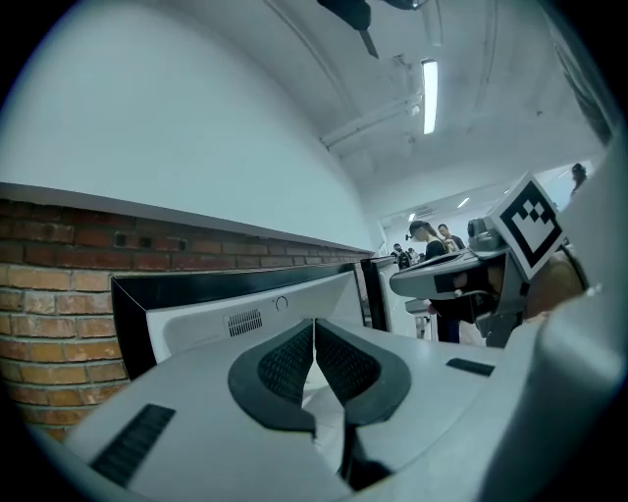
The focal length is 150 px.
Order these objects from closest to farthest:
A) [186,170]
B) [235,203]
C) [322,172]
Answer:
[186,170] → [235,203] → [322,172]

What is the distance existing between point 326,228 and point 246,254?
0.631 meters

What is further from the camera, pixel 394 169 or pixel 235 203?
pixel 394 169

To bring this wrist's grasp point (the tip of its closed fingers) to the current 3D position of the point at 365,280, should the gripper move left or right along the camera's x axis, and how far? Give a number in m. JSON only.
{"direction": "right", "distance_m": 0.121}

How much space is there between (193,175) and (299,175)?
0.681 meters

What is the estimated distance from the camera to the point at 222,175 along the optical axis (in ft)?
1.388

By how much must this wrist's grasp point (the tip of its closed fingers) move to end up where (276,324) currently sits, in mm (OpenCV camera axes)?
(-107, 149, 259)

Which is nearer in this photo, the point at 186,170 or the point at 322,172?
the point at 186,170

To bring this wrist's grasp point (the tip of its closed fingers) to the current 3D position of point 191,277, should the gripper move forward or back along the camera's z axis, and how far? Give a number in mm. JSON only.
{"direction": "back", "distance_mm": 24}

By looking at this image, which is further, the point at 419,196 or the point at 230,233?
the point at 419,196

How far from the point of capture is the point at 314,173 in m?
1.145

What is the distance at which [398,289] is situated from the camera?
0.148m

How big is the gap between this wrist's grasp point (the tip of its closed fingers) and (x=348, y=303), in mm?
270

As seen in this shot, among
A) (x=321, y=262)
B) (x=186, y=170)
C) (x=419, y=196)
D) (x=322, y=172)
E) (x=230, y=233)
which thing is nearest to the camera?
(x=186, y=170)

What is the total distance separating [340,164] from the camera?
213.1cm

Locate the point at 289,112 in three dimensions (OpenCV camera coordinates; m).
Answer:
(-0.206, -1.227, 1.038)

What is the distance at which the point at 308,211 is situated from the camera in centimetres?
89.7

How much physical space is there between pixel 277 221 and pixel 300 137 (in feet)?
3.133

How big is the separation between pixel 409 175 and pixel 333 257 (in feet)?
8.791

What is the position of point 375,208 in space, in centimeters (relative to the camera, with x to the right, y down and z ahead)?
(131.7, -86.6, 294.5)

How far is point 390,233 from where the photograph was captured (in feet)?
13.546

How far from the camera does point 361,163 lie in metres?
2.536

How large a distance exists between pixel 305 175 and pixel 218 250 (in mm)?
785

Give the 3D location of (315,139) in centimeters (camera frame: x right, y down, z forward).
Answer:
(2.7, -122.1, 143.1)

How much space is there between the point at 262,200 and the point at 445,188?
3.414 m

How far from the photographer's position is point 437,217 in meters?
3.693

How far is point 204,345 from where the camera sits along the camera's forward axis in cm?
21.4
